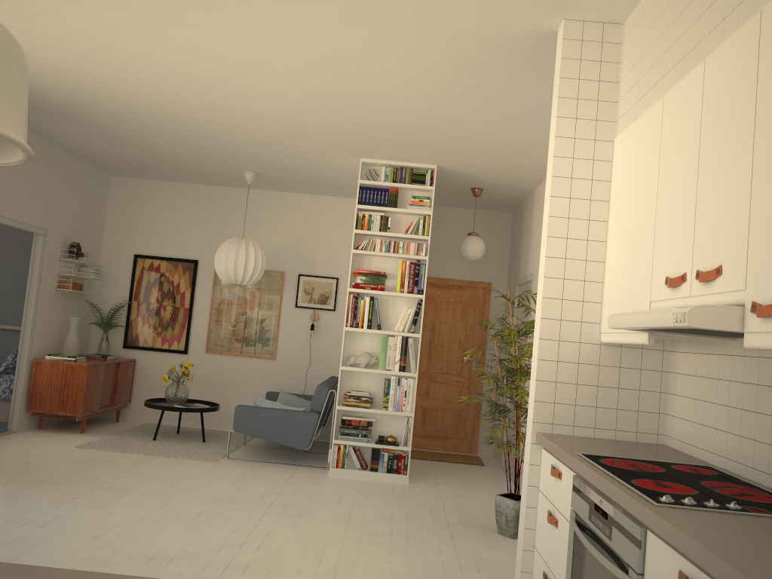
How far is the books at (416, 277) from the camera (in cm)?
620.9
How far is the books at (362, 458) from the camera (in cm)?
608.5
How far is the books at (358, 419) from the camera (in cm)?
613.3
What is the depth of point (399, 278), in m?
6.21
